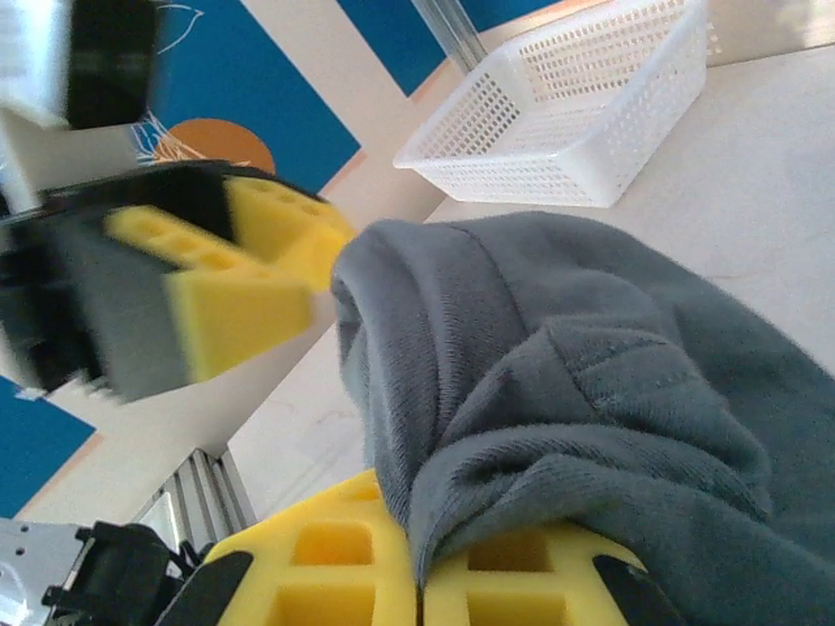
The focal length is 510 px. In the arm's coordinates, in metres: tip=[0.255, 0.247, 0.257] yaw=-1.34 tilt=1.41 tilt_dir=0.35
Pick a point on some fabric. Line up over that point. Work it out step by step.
Fabric: pixel (543, 372)
Going straight down, the gripper lands: below the image
Offset right in the image ~ 0.032 m
Offset up in the image ~ 0.004 m
Image right, in the arm's axes = (cos(yaw), sin(yaw)) = (cos(-1.34), sin(-1.34)) = (0.229, -0.973)
Image up, in the arm's axes = (-sin(yaw), cos(yaw)) = (0.973, 0.229)
Move = offset right * image right + offset up * image up = 0.032 * (0.229, -0.973) + 0.004 * (0.973, 0.229) = (0.011, -0.030) m
Target = tip + move = (0.255, 0.247) + (0.011, -0.030) = (0.266, 0.217) m
Distance to move = sqrt(0.011**2 + (-0.030)**2) = 0.032 m
Lined up to begin with (within 0.02 m)? 0.032 >= 0.02, so no
